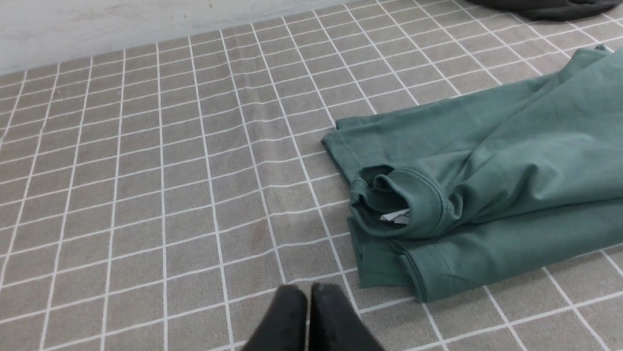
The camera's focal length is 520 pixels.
In camera coordinates, pixel (x=399, y=103) has a depth of 0.578 meters.
Between pixel (x=67, y=37) and pixel (x=379, y=336), the object deeper in the scene is pixel (x=67, y=37).
Pixel (x=586, y=41) is at a depth of 0.634 meters.
Pixel (x=167, y=256) sits 0.444 meters from the camera.
In camera coordinates, pixel (x=161, y=297) has a depth of 0.411 meters.
The distance of pixel (x=379, y=336) from pixel (x=335, y=206) is about 0.137 meters.
Pixel (x=335, y=206) sits 0.467 meters from the camera.
